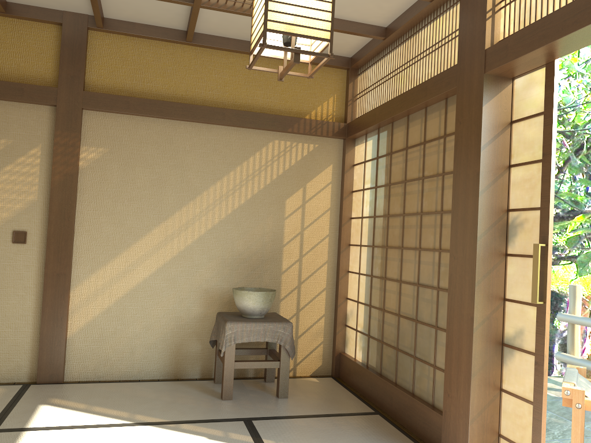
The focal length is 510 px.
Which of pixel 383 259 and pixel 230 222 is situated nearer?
pixel 383 259

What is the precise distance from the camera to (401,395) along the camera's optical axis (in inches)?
141

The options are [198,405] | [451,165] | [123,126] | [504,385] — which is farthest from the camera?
[123,126]

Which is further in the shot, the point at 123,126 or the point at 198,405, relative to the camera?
the point at 123,126

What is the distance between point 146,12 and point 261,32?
117 inches

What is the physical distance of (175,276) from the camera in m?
4.42

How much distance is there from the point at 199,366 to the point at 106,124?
2.22 metres

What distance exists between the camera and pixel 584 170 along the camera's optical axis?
7.92m

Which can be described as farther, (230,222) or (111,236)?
(230,222)

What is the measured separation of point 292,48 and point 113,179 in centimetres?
308

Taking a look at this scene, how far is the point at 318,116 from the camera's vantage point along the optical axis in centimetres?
481

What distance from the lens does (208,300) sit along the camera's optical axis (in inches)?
177

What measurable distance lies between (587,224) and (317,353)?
17.7 ft

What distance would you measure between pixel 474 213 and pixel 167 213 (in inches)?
103

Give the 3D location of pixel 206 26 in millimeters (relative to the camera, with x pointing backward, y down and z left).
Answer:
(-4307, -1639, 745)

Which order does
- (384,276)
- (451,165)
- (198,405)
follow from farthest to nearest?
1. (384,276)
2. (198,405)
3. (451,165)

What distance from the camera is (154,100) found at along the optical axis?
14.2 feet

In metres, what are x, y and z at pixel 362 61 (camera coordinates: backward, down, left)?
(-4.65, -1.45, -0.61)

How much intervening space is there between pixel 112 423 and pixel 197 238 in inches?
66.4

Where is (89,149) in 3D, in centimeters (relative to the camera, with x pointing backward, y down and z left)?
(-424, -60, 171)

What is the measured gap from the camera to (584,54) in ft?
26.3

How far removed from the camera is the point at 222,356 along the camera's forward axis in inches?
151

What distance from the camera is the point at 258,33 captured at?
5.31 feet
